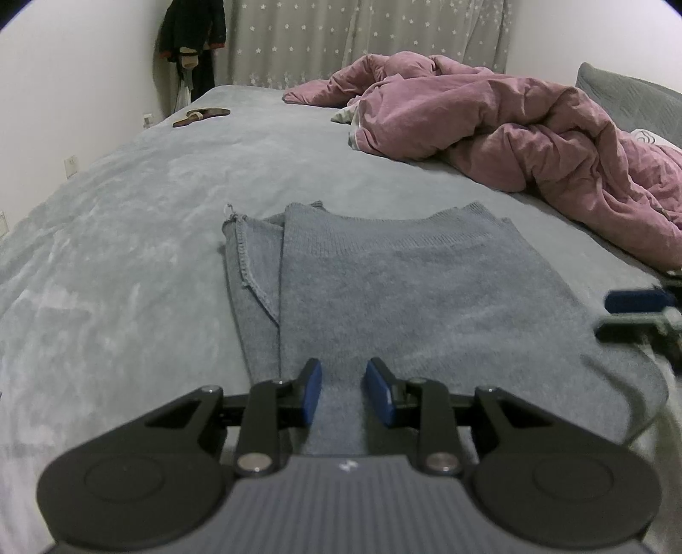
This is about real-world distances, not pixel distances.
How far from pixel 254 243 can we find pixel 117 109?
1.842 m

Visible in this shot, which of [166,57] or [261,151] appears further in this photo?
[166,57]

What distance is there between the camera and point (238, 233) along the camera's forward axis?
223mm

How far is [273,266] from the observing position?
21.2 centimetres

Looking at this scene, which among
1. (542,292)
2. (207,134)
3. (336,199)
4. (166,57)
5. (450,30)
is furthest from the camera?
(450,30)

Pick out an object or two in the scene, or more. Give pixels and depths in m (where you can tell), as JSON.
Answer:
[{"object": "crumpled pink duvet", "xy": [532, 141], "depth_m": 0.391}, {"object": "grey-blue knit garment", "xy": [383, 277], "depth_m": 0.207}, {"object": "star-patterned curtain", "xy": [362, 38], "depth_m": 1.751}, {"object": "grey pillow", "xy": [630, 98]}, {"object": "grey bed", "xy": [127, 222], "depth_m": 0.255}]

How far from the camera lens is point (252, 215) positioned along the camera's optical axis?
0.292 meters

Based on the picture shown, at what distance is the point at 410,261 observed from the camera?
0.727ft

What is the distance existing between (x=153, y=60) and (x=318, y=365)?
96.35 inches

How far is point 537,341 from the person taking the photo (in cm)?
17.7

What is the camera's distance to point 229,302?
0.661ft

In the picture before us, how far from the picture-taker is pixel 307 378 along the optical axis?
0.117 meters

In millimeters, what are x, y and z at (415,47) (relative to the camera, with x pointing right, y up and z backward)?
(508, 1877, -1848)

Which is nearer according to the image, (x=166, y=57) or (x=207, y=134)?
(x=207, y=134)

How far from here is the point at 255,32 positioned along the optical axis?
1605mm

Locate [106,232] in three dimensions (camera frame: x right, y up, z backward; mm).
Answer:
(-235, 59, -238)

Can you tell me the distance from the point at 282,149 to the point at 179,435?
50.3 cm

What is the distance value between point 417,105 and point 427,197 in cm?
20.3
